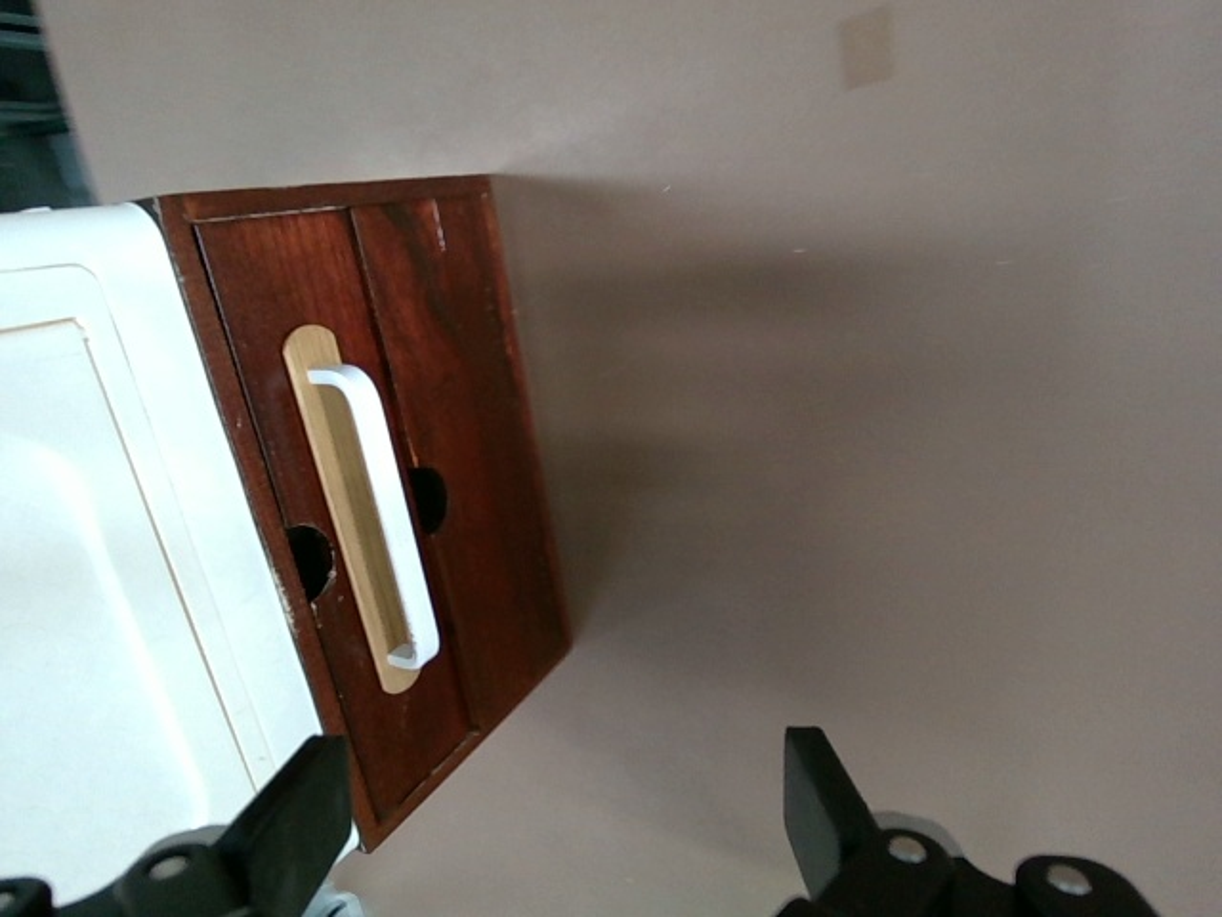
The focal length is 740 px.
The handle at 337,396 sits 0.368m from the camera.
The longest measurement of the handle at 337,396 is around 0.187m.
